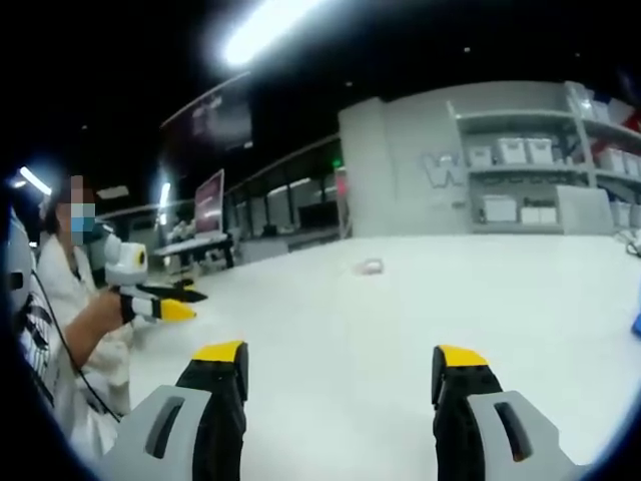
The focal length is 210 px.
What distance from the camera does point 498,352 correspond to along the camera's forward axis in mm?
148

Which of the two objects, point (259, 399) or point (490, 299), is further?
point (490, 299)

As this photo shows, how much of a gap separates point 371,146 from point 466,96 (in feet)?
5.723

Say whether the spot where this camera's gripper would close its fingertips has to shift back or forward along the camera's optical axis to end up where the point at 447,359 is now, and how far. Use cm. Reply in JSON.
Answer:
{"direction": "back", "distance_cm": 5.4}

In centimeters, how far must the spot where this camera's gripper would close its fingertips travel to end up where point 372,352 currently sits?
11.1

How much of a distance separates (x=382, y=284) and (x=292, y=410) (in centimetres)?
33.4

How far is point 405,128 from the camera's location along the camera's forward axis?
262.1 centimetres

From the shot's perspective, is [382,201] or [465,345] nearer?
[465,345]

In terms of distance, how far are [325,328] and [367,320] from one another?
0.063 meters

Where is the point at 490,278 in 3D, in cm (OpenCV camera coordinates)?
(31.7, 6.3, 33.8)

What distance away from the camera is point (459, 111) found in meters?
2.027

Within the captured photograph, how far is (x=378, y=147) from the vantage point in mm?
2976

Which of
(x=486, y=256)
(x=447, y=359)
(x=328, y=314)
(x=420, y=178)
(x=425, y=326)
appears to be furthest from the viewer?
(x=420, y=178)

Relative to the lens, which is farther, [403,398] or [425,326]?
[425,326]

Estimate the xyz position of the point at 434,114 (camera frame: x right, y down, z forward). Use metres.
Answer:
(1.403, -1.857, 2.277)

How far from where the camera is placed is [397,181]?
287.6 centimetres

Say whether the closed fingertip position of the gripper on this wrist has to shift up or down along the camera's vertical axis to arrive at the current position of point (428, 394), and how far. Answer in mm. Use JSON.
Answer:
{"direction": "down", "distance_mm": 69}

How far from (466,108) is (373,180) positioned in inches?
73.15

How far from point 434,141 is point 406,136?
44.4 cm

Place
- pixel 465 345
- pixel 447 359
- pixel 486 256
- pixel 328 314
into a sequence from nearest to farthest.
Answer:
1. pixel 447 359
2. pixel 465 345
3. pixel 328 314
4. pixel 486 256

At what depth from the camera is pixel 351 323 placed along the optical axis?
29.1 centimetres

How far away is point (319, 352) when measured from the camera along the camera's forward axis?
22.9 cm

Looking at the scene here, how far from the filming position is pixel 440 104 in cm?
217.8

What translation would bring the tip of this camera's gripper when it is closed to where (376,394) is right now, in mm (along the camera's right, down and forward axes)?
(25, 73, 20)

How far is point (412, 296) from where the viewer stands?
0.348 meters

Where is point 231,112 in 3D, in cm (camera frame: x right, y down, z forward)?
(-39.5, -52.0, 62.0)

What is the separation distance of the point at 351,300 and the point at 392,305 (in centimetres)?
8.2
